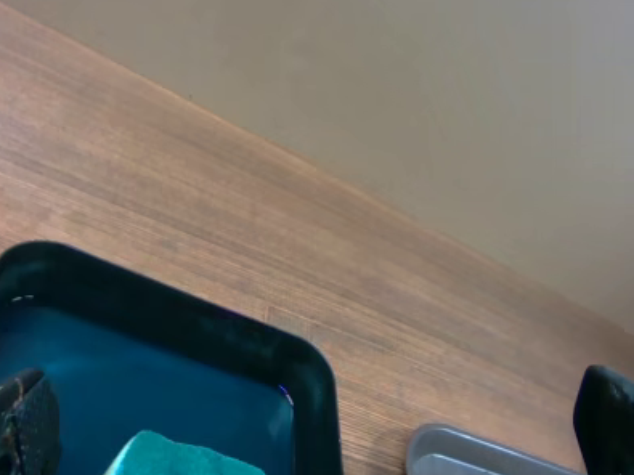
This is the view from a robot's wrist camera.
Input: how far sideways is the sponge from the tool tip
Output: For the sponge: 6.4cm left.
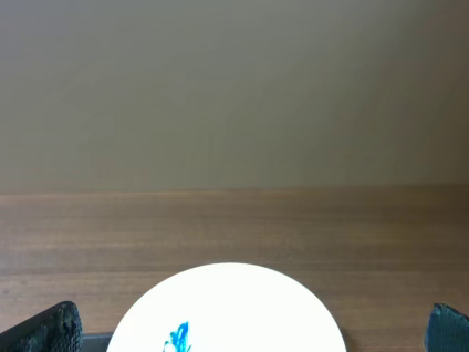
Input: how far sideways is the plain pale plate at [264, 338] from the tool tip
Output: For the plain pale plate: 0.9cm right.
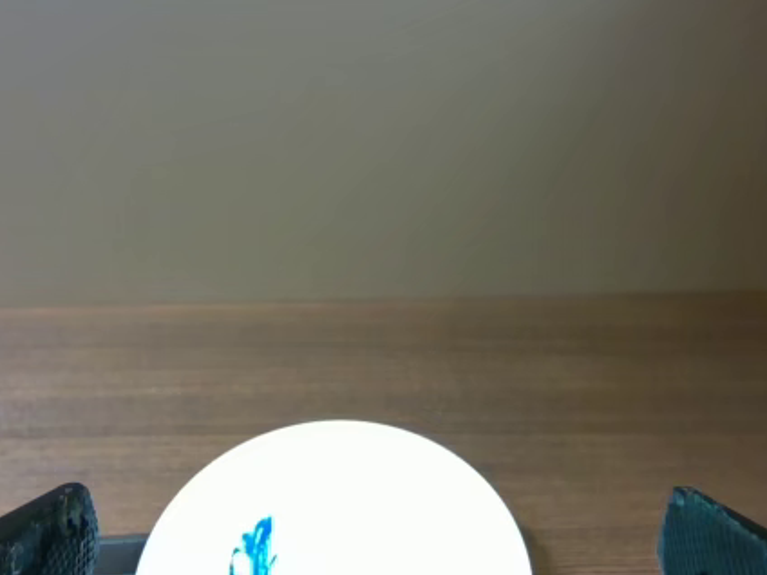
Input: how far sideways is the plain pale plate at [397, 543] from the tool tip
Output: For the plain pale plate: 0.9cm right.
